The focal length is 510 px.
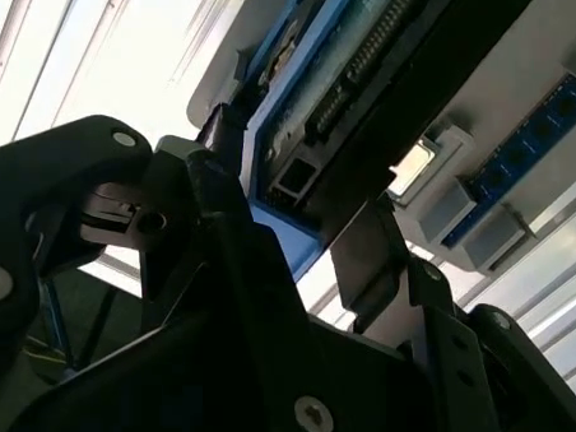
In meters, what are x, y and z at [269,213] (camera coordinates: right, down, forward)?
(-0.004, -0.001, 0.117)

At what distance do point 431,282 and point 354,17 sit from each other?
0.216 ft

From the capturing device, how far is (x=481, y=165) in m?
0.28

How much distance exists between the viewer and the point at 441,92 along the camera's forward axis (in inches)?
4.12

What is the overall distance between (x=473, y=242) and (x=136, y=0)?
0.23m

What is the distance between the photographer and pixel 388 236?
0.442 feet

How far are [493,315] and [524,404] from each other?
23mm

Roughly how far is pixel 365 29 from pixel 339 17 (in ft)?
0.08

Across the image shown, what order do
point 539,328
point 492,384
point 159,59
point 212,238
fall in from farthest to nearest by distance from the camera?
1. point 539,328
2. point 159,59
3. point 492,384
4. point 212,238

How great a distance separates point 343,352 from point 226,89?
18.3 centimetres

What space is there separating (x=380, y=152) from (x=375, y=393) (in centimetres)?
5.1

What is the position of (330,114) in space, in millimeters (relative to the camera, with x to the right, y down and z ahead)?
(9, -22, 111)

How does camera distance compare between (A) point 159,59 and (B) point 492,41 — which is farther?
(A) point 159,59

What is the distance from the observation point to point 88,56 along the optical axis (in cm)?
25.3

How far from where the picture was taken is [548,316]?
14.28 inches

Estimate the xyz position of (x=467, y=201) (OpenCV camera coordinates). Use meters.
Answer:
(0.094, -0.008, 0.271)

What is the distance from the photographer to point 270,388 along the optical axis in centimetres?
6.9

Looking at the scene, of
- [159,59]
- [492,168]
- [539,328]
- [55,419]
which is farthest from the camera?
[539,328]

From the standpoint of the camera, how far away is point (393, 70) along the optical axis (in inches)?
4.06

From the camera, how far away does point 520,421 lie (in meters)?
0.11

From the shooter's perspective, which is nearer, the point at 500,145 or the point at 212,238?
the point at 212,238

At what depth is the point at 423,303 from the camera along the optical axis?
4.46 inches

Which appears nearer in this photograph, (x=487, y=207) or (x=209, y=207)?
(x=209, y=207)
